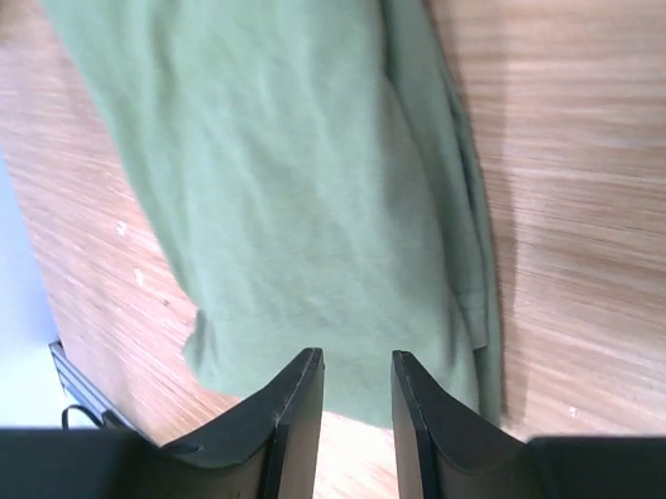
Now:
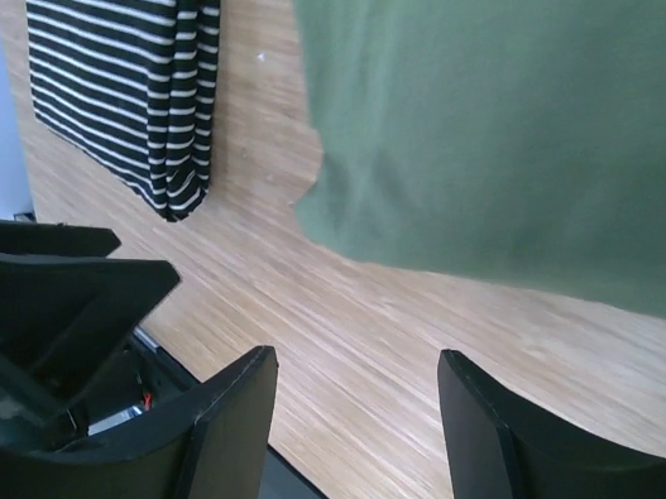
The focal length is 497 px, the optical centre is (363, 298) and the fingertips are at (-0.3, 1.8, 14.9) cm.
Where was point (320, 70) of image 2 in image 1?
[177, 263]
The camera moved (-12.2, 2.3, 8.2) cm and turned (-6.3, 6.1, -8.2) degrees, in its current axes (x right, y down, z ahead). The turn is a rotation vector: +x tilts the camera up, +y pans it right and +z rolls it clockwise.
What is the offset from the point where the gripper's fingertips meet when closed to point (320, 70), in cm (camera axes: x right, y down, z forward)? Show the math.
In image 1: (177, 263)
Lens distortion: small
Corrected for the turn = (177, 263) rotated by (6.3, -6.1, 8.2) degrees = (122, 173)
Parallax in x = 122 - 320 = -198 px
Pixels from centre = 122 - 363 = -241 px
Depth = (focal length * move right - pixels from centre * move ahead) / parallax = (497 * (-12.2) - (-241) * 8.2) / (-198) = (-6063.4 - (-1976.2)) / (-198) = -4087.2 / (-198) = 20.6 cm
Right of the camera ≈ -1.8 cm
Down from the camera ≈ -9.6 cm
From the fingertips = (right, down, depth) - fingertips = (-1.8, -9.6, 20.6) - (-0.3, 1.8, 14.9) = (-1.5, -11.4, 5.7) cm
If I closed now, would that point be between the fingertips? no
